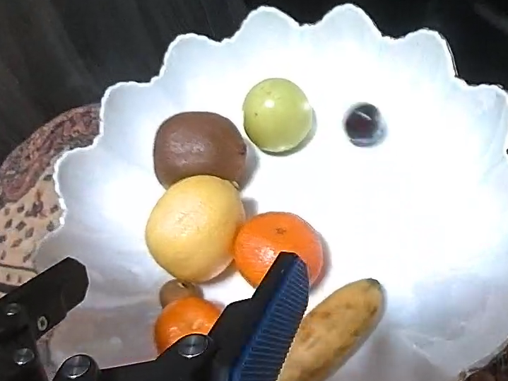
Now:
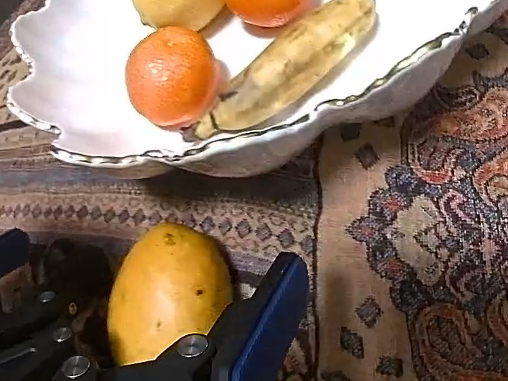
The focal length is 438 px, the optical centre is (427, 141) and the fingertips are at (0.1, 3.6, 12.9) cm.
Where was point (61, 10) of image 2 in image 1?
[77, 221]
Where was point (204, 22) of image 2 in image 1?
[214, 274]
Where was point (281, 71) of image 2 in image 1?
[298, 376]
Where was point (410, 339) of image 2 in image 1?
out of view
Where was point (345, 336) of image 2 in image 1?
out of view
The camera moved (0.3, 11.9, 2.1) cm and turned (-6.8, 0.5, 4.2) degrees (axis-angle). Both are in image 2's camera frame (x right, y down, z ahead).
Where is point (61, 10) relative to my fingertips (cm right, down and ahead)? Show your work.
In image 1: (77, 221)
Lens distortion: too large to triangulate
Depth ≈ 17.8 cm
Right of the camera ≈ -21.2 cm
Down from the camera ≈ -7.6 cm
From the fingertips = (right, down, depth) - fingertips = (-21.2, -7.6, 17.8) - (0.1, 3.6, 12.9) = (-21.3, -11.2, 4.9) cm
Between the fingers? no
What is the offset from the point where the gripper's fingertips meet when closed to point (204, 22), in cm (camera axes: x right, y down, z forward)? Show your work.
In image 1: (214, 274)
Lens distortion: too large to triangulate
Depth ≈ 20.4 cm
Right of the camera ≈ -11.8 cm
Down from the camera ≈ -6.3 cm
From the fingertips = (right, down, depth) - fingertips = (-11.8, -6.3, 20.4) - (0.1, 3.6, 12.9) = (-11.9, -9.9, 7.5) cm
Between the fingers? no
